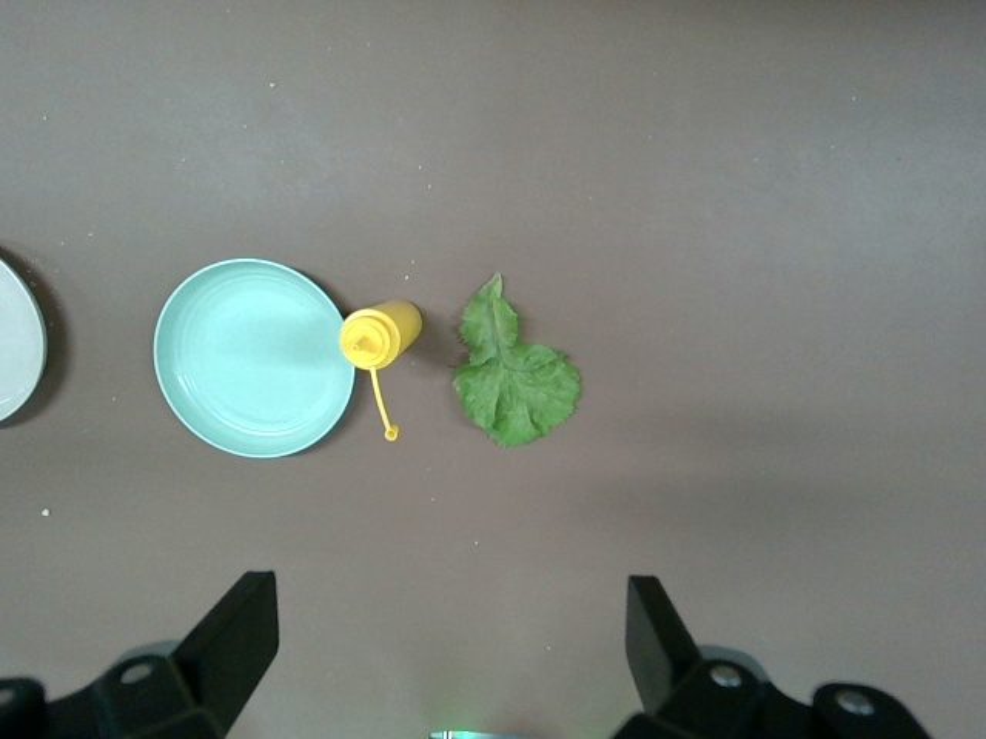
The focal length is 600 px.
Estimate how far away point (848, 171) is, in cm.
56.5
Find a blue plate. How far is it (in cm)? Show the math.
Position in the image: (254, 373)
Edges: (228, 260), (276, 456)
Size in pixels = √((276 − 228)² + (456 − 260)²) = 202 px
Physical size ≈ 19.9 cm
Distance = focal length × physical size / size in pixels = 600 × 19.9 / 202 = 59.1 cm
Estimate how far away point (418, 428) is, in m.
0.62
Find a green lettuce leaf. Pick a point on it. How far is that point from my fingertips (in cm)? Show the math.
Where the fingertips would meet: at (457, 589), depth ≈ 16.4 cm
Green lettuce leaf: at (518, 388), depth ≈ 60.0 cm
Forward = object depth − fingertip depth = 60.0 − 16.4 = 43.6 cm
Right of the fingertips ≈ 3.2 cm
Down from the fingertips ≈ -4.3 cm
Total distance = √(forward² + right² + down²) = √(43.6² + 3.2² + (-4.3)²) = 43.9 cm
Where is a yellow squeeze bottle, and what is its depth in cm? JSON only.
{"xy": [378, 331], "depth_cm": 44.8}
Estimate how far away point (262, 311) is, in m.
0.59
